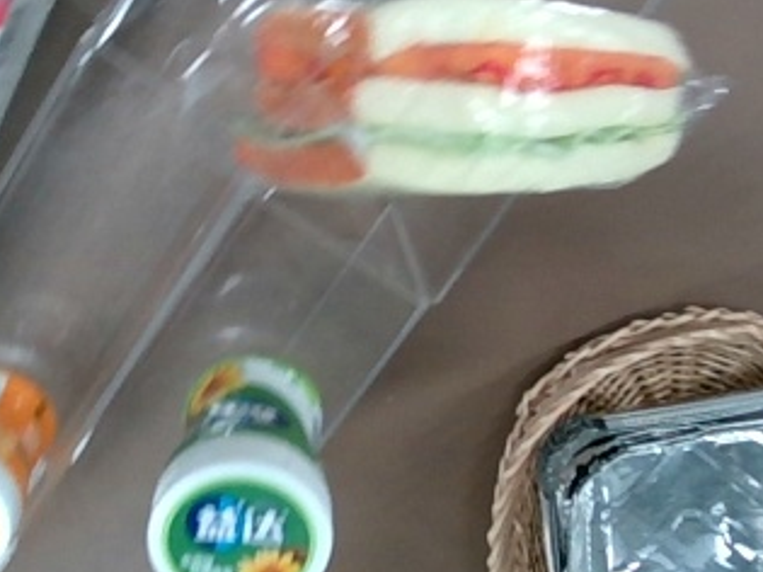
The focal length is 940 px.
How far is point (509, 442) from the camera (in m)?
0.505
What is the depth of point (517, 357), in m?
0.516
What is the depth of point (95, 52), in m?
0.436
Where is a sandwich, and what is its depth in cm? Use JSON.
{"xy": [432, 90], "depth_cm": 22.2}
